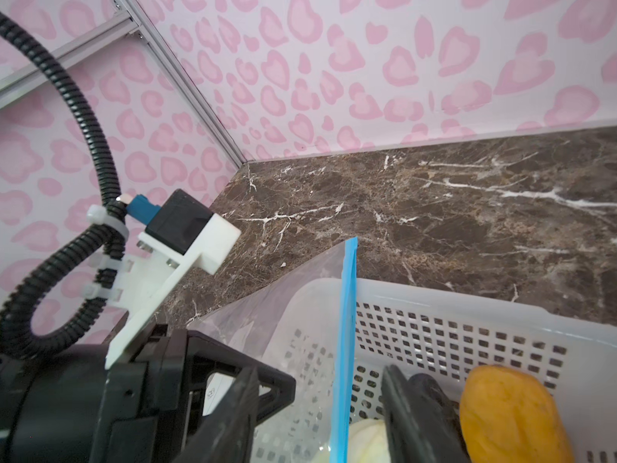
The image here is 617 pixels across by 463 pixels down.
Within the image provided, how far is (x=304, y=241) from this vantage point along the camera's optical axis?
0.476 m

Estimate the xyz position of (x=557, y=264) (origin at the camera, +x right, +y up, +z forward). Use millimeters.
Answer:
(267, -33, 268)

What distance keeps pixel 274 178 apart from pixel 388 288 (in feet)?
1.653

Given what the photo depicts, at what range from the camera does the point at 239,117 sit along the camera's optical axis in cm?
73.4

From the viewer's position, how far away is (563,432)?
0.162 metres

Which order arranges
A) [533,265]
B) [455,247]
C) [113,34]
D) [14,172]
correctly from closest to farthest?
[533,265] → [455,247] → [14,172] → [113,34]

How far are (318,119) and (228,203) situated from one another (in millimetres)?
311

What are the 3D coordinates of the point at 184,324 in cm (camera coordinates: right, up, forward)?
(-22.6, -16.0, 48.5)

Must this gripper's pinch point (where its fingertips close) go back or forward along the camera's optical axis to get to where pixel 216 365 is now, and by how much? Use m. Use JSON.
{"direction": "forward", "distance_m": 0.059}

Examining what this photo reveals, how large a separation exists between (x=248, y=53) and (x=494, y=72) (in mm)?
473

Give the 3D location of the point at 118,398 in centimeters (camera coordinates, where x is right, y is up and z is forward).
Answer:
(-7.7, -6.4, 10.9)

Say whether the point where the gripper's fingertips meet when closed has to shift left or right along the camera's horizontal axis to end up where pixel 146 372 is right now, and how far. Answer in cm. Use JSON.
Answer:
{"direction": "left", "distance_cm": 7.3}

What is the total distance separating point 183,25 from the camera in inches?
23.54

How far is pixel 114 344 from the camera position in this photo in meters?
0.132

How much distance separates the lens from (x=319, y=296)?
0.864 feet

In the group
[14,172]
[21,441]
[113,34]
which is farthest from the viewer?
[113,34]

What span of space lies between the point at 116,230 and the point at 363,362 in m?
0.264

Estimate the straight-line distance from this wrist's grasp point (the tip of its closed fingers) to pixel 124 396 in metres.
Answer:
0.081

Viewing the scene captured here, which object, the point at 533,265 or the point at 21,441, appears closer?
the point at 21,441

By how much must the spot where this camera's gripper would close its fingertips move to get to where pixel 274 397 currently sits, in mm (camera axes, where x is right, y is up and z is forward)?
(-25, -54, 81)

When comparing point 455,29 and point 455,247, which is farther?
point 455,29

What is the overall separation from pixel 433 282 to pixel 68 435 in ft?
1.086

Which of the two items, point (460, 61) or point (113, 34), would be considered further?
point (113, 34)

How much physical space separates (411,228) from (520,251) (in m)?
0.130

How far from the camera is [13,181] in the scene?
0.514 metres

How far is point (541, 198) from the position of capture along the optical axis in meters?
0.319

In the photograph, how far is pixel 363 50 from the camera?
1.493ft
